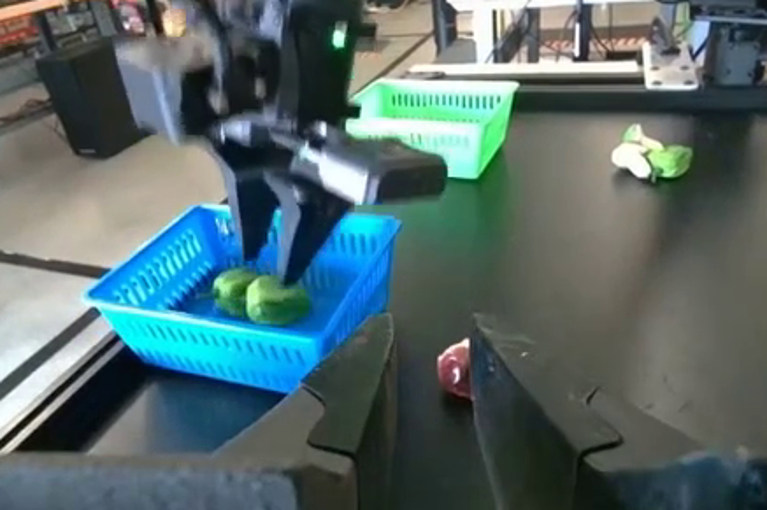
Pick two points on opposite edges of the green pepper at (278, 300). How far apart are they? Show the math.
Real size ~ 3.9 cm
Opposite edges: (246, 300), (309, 300)
Size in pixels = 309 - 246 = 63 px
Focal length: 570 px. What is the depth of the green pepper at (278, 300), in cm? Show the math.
Distance from the camera = focal length * real size / size in pixels = 570 * 3.9 / 63 = 35.3 cm
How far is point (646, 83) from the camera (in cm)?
60.7
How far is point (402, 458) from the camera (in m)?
0.26
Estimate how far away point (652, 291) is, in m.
0.34
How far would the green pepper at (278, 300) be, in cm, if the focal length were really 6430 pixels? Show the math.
Distance from the camera = focal length * real size / size in pixels = 6430 * 3.9 / 63 = 398.0 cm
